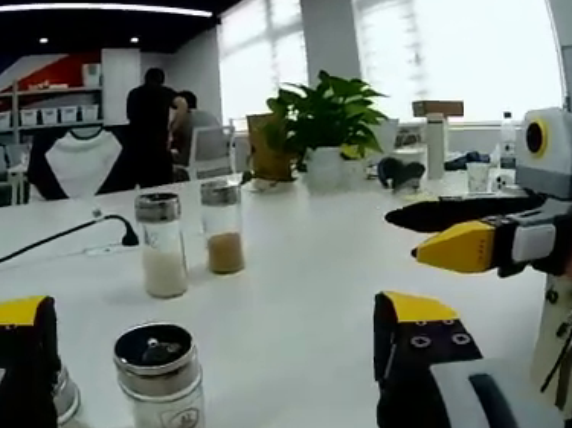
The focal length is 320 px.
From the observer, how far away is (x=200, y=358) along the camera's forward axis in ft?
0.857

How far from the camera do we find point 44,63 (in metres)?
3.551

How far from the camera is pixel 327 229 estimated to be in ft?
2.051

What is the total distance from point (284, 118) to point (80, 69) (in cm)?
470.3

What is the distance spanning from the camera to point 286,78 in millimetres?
3262

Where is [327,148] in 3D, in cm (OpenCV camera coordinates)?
(12.6, -19.0, 93.9)

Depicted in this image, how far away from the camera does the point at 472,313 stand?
0.298 meters

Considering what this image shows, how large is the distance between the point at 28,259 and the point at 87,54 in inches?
205.63

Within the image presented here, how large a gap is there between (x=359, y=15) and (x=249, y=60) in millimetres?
1689

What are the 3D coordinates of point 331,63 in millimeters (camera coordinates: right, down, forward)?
(472, -1362, 2725)

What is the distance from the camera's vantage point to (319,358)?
0.265 metres

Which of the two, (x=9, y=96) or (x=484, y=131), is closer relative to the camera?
(x=484, y=131)

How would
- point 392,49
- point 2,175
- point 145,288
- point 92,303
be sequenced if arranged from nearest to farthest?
1. point 92,303
2. point 145,288
3. point 392,49
4. point 2,175

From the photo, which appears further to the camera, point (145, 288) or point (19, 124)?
point (19, 124)

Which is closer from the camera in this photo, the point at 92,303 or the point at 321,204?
the point at 92,303

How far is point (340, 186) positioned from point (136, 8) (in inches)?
137.63

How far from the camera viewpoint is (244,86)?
12.421ft

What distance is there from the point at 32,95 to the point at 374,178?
191.47 inches

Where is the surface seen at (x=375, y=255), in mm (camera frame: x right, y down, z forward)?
(140, 66, 483)

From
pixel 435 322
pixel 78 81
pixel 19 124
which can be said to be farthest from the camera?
pixel 78 81

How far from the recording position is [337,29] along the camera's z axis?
256.5 cm

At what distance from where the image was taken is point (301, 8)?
9.148 feet

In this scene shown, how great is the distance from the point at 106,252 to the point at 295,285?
1.075 feet
